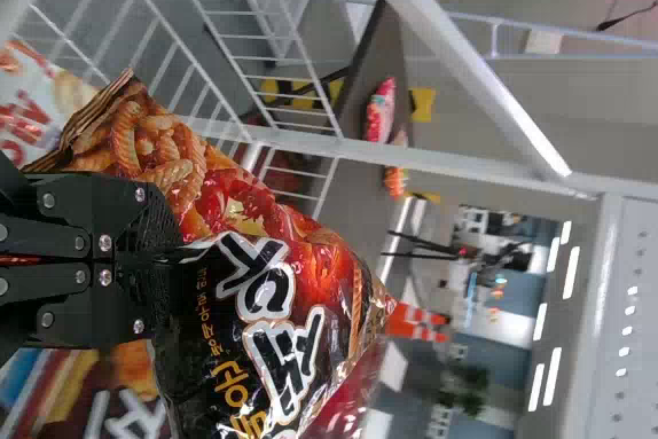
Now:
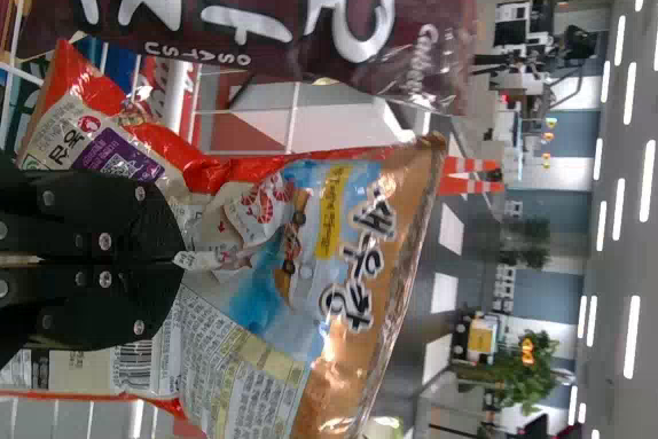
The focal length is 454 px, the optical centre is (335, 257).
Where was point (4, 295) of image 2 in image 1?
on the gripper
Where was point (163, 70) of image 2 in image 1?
hidden
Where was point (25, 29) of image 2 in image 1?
[45, 433]
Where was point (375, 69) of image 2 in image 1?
out of view
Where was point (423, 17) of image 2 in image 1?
out of view
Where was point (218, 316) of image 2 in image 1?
out of view
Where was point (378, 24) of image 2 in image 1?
out of view
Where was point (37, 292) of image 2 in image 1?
on the gripper
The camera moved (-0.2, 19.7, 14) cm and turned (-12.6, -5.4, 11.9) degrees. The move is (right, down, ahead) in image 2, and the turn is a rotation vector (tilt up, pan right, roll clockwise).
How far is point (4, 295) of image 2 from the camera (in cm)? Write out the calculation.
Same point in image 1: it moves with the camera, so can't triangulate
Depth: about 9.8 cm
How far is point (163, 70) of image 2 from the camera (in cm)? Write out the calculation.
Same point in image 1: hidden, so can't triangulate
Depth: about 30.3 cm
